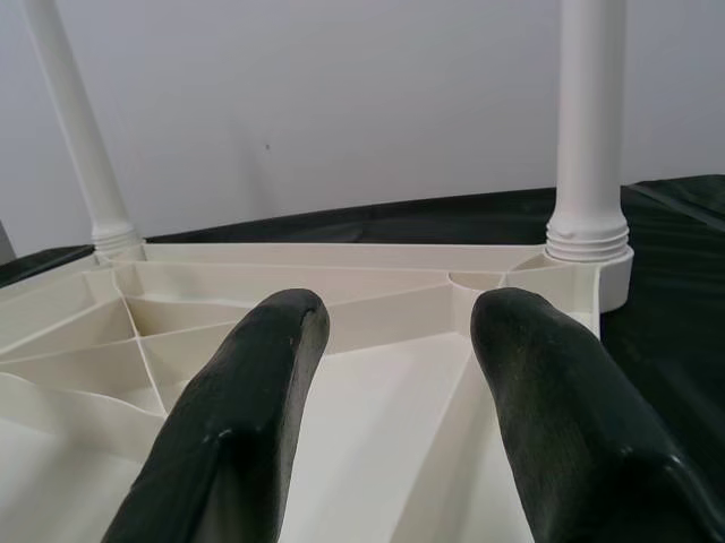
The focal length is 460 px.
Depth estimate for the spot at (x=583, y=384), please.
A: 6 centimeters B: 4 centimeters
A
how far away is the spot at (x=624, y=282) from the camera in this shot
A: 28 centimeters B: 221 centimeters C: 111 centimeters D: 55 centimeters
A
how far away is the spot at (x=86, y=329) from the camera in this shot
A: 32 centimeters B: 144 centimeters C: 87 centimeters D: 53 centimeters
A
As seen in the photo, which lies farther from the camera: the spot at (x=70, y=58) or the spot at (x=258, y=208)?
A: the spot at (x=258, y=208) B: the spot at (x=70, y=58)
A
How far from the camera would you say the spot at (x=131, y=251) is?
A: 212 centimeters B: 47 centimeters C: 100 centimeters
B
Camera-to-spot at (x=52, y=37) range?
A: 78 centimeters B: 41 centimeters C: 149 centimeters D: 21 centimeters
B
